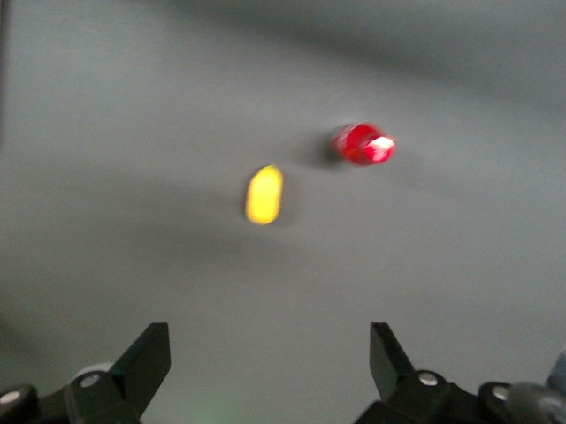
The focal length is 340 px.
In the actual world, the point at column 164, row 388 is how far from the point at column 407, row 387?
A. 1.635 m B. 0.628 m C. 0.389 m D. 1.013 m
B.

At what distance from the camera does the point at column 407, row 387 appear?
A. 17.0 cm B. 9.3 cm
B.

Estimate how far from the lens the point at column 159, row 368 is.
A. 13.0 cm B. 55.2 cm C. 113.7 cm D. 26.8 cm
A.

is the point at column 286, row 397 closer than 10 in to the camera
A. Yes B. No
B.

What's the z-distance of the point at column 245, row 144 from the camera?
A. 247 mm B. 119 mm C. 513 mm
C.

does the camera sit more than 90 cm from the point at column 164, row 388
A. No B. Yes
A.

